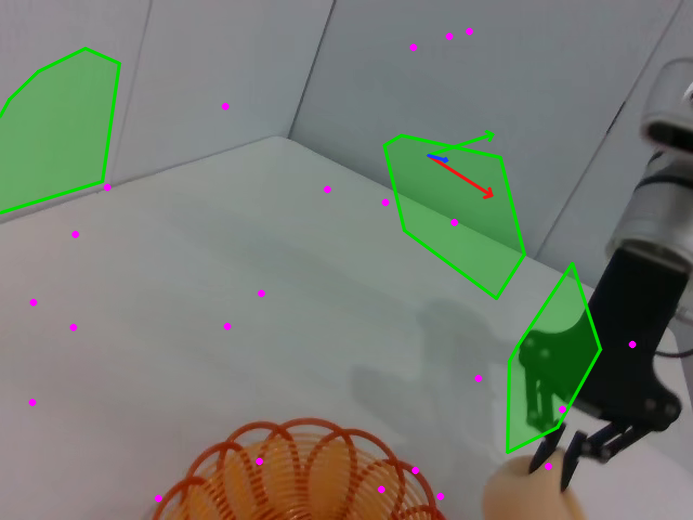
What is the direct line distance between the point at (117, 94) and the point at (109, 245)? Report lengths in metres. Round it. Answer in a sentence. I get 0.13 meters.
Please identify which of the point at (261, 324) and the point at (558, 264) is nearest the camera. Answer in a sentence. The nearer one is the point at (261, 324).
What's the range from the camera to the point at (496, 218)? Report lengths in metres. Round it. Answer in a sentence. I'd say 0.89 meters.
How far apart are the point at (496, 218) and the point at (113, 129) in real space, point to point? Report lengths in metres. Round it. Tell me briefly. About 0.52 meters, straight-line.
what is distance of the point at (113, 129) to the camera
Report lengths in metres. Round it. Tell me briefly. 0.57 meters.
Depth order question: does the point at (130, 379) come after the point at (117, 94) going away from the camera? No.
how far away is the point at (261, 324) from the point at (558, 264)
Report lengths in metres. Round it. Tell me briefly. 0.50 meters
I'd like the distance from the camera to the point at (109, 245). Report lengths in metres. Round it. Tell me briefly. Estimated at 0.54 meters.
